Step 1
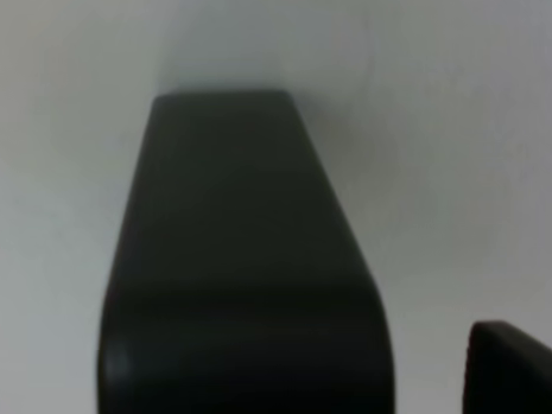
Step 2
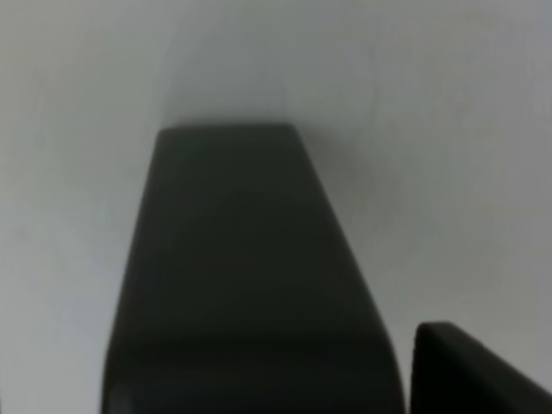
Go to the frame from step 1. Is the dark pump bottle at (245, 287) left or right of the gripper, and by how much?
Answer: right by 0.3 centimetres
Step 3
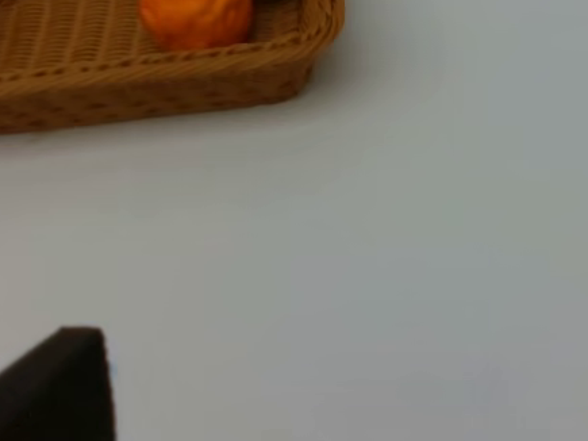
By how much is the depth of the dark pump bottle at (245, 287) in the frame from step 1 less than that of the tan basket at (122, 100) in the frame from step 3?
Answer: 43.5 centimetres
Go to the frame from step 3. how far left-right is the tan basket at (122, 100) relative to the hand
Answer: left by 16.3 centimetres
